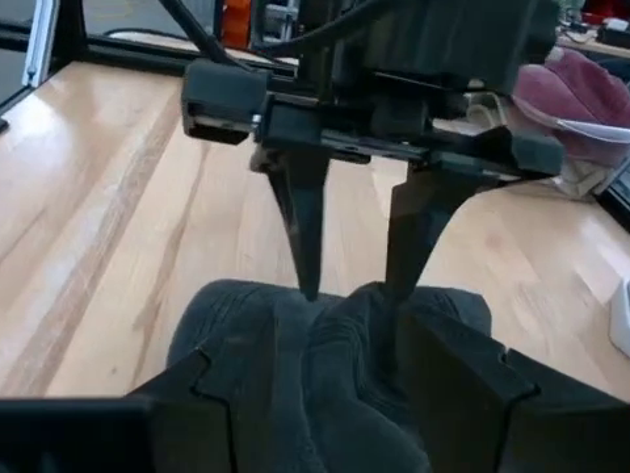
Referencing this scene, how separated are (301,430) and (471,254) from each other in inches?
10.41

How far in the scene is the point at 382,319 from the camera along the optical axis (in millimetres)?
250

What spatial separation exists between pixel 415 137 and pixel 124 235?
0.25m

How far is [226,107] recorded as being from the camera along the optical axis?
6.63 inches

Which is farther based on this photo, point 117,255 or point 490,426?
point 117,255

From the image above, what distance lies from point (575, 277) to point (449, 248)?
0.415ft

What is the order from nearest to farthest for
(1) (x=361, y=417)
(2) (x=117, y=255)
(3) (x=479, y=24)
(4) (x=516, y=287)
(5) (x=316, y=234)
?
(3) (x=479, y=24) → (5) (x=316, y=234) → (1) (x=361, y=417) → (2) (x=117, y=255) → (4) (x=516, y=287)

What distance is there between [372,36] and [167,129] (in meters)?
0.39

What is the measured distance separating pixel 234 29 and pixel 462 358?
284.0 cm

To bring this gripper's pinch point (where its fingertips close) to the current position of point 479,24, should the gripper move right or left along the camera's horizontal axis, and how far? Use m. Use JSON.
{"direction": "right", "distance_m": 0.048}

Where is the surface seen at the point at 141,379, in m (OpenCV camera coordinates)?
(-0.105, 0.086, 0.248)

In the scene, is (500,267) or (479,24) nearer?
(479,24)

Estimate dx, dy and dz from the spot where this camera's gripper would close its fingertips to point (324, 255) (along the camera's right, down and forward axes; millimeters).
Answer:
(2, -3, 264)

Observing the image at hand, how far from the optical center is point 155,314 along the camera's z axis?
0.943 ft

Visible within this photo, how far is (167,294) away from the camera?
0.30 meters

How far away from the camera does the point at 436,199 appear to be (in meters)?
0.21

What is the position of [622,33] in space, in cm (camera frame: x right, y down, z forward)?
(169.1, -111.6, 240.7)

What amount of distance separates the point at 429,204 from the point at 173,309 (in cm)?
18.9

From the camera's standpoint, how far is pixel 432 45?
145 mm

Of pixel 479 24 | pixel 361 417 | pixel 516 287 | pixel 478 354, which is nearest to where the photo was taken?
pixel 478 354

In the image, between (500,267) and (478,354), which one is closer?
(478,354)

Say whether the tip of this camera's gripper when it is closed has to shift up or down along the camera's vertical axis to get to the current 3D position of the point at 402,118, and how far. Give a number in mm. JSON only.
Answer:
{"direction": "up", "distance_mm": 71}

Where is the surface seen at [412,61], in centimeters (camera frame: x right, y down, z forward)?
(3.4, -6.1, 15.0)

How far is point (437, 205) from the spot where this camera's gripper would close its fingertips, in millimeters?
116

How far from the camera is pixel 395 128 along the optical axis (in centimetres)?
18.9

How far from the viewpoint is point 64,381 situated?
0.24 m

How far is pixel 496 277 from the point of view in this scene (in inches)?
15.63
